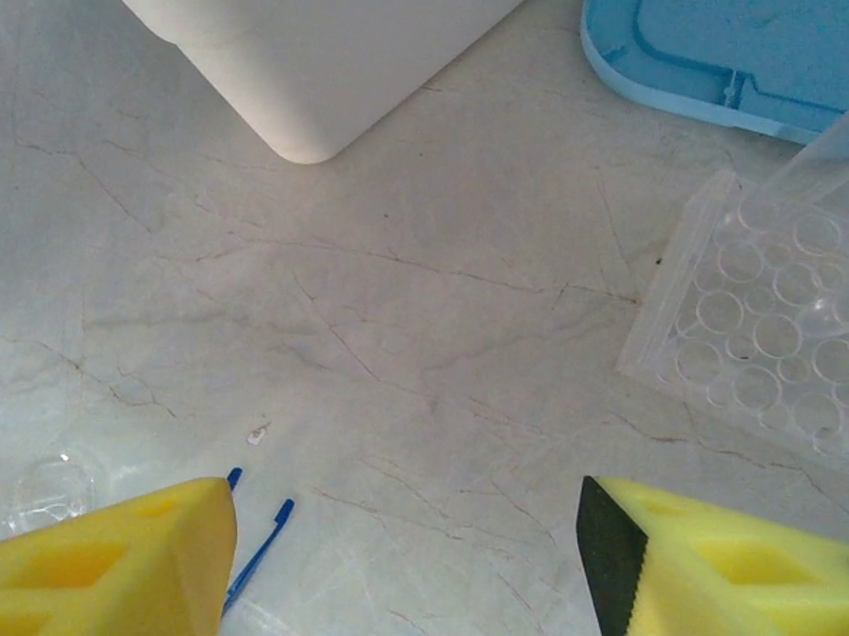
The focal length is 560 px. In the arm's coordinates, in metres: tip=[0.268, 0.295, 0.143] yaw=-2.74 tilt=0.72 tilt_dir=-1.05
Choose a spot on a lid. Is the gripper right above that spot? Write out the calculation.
Lid: at (735, 22)
Going straight down, the gripper lands at: (439, 469)
Error right in the picture ≈ 0.130 m
Error up in the picture ≈ 0.180 m
Picture right, in the arm's axes = (cos(yaw), sin(yaw)) = (cos(-2.74), sin(-2.74)) = (-0.920, -0.391)
Picture up, in the arm's axes = (-sin(yaw), cos(yaw)) = (0.391, -0.920)
Move = error right · picture right + error up · picture up = 0.130 · (-0.920, -0.391) + 0.180 · (0.391, -0.920) = (-0.049, -0.216) m
Target = tip + move = (0.268, 0.295) + (-0.049, -0.216) = (0.219, 0.079) m
Length of the move = √((-0.049)² + (-0.216)²) = 0.221 m
Lined up (within 0.02 m)? 0.221 ≥ 0.02, so no
